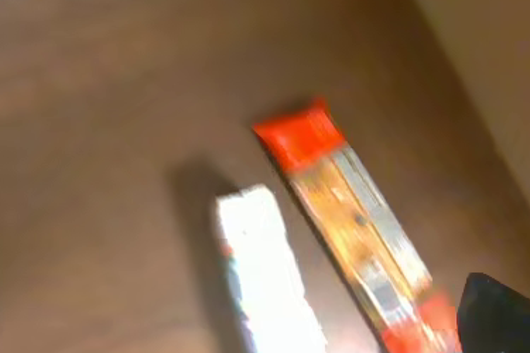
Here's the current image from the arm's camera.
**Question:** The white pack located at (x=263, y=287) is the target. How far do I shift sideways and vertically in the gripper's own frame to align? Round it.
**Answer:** Right by 3 centimetres, down by 23 centimetres.

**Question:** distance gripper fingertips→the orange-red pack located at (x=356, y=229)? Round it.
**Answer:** 42 centimetres.

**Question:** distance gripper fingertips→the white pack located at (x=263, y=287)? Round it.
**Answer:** 33 centimetres.

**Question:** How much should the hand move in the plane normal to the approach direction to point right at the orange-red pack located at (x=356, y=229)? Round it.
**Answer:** Right by 14 centimetres, down by 22 centimetres.

